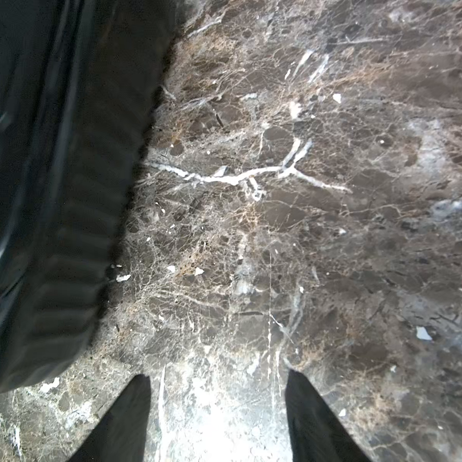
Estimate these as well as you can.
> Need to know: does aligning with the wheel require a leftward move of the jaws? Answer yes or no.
yes
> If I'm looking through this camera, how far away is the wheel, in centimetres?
17.0 cm
